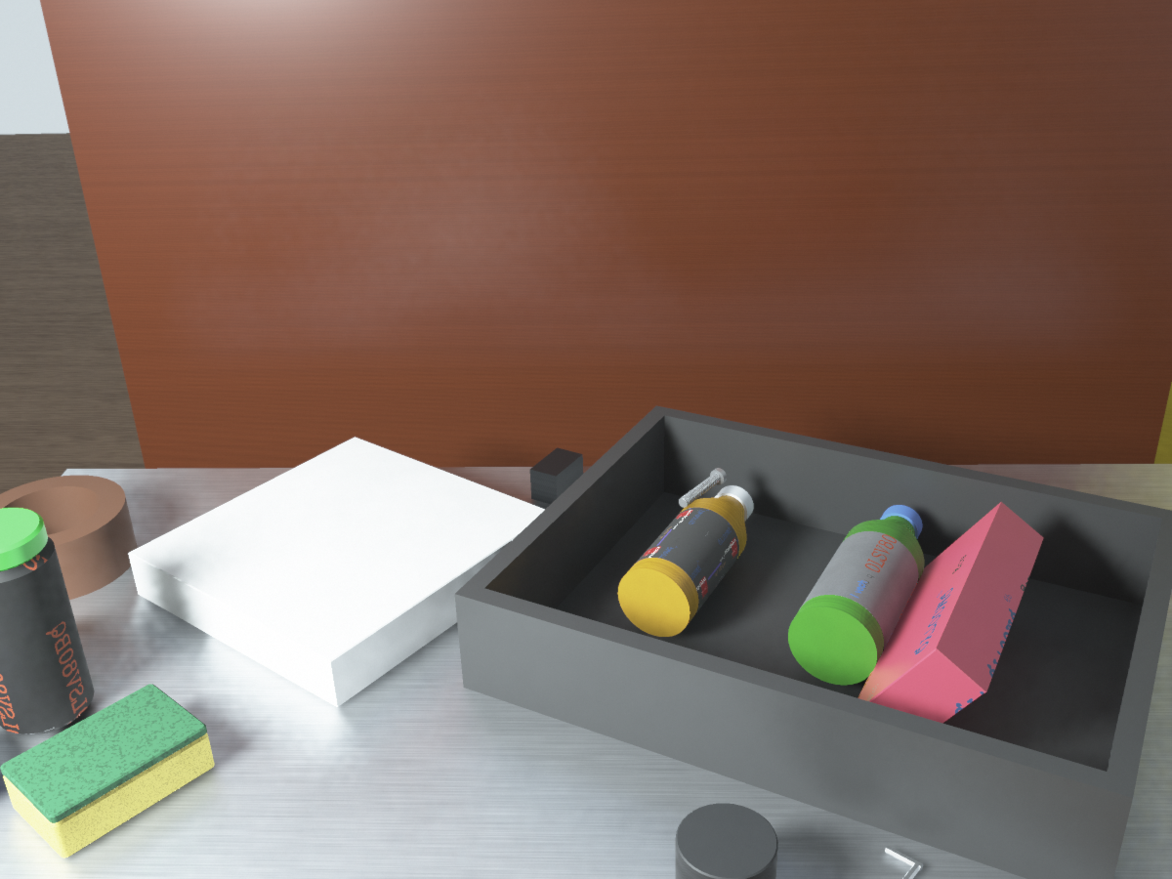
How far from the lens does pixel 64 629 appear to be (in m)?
0.755

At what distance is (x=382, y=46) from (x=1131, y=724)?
2.666 ft

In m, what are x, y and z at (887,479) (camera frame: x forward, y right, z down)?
(0.910, 0.227, 0.030)

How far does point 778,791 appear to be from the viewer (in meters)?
0.705

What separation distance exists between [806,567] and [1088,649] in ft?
0.665

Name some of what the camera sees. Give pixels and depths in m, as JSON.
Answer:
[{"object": "bolt", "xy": [714, 480], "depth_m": 0.918}, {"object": "bottle", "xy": [686, 563], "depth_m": 0.828}]

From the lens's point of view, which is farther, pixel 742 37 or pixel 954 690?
pixel 742 37

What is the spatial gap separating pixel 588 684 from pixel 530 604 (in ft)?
0.199

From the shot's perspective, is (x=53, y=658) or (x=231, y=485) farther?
(x=231, y=485)

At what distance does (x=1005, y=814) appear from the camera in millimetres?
635

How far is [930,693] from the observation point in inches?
27.24

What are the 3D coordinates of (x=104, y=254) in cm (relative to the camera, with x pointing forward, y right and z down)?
(117.7, -47.0, -18.0)

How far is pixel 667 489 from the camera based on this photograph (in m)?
1.013

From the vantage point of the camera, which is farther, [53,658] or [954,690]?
[53,658]

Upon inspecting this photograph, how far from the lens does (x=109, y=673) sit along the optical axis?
82.5 centimetres

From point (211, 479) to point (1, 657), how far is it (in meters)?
0.344

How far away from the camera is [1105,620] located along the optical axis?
0.841 metres

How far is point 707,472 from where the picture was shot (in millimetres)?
986
